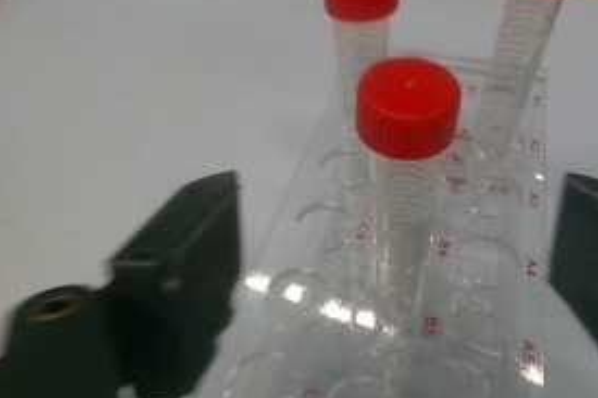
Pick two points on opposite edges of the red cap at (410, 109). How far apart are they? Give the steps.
Real size ≈ 1.9 cm
Edge pixels: (357, 109), (457, 109)
Size in the image = 457 - 357 = 100 px
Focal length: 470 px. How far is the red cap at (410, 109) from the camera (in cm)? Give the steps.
Distance = focal length · real size / size in the image = 470 · 1.9 / 100 = 8.9 cm
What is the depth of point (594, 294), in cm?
8.4
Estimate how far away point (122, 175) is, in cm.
25.2
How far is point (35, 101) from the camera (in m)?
0.29
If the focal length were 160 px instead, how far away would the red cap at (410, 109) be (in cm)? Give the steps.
Distance = focal length · real size / size in the image = 160 · 1.9 / 100 = 3.0 cm
